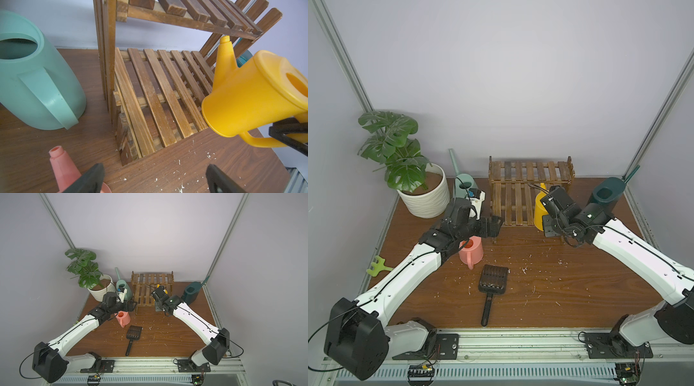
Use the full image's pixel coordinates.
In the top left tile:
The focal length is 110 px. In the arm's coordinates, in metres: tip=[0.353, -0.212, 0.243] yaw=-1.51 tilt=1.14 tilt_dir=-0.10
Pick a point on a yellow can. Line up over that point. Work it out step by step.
Yellow can: pixel (246, 103)
Spot straight below the gripper: (123, 181)
Gap right in the image: about 0.133 m
Gap up in the image: about 0.077 m
Image right, in the arm's axes = (cos(yaw), sin(yaw)) = (cos(-1.51), sin(-1.51)) = (0.061, -0.998)
Image up, in the arm's axes = (-sin(yaw), cos(yaw)) = (0.998, 0.061)
Move = gap right * image right + gap up * image up = 0.133 * (0.061, -0.998) + 0.077 * (0.998, 0.061) = (0.085, -0.128) m
Target = tip + move = (0.353, -0.212) + (0.085, -0.128) = (0.438, -0.340) m
Distance to move = sqrt(0.085^2 + (-0.128)^2) = 0.154 m
Already lined up (within 0.02 m)? 0.154 >= 0.02, so no
